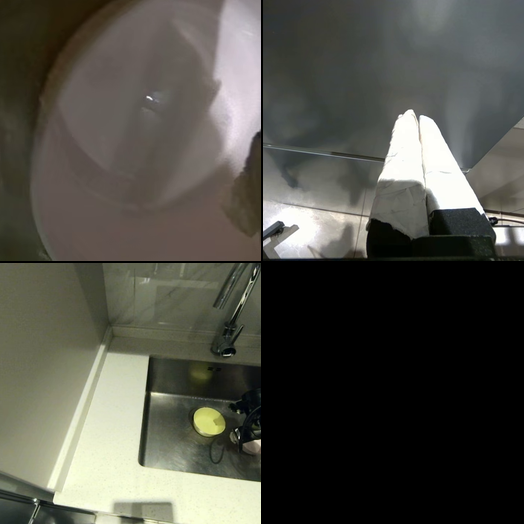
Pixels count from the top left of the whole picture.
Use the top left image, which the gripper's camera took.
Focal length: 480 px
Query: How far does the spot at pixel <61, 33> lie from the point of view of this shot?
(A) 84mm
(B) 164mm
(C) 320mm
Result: B
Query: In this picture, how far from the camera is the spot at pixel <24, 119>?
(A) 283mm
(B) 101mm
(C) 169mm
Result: C
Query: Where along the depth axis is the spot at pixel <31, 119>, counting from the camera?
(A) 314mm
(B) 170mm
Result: B
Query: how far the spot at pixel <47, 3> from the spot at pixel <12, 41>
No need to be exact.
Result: 17mm
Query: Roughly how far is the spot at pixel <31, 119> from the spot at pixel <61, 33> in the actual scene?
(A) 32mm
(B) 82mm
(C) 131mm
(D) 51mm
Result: A
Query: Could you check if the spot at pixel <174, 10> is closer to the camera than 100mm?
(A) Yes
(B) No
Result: B
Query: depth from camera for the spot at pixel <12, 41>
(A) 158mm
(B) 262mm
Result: A
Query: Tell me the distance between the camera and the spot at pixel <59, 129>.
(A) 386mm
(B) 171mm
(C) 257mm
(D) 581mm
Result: B
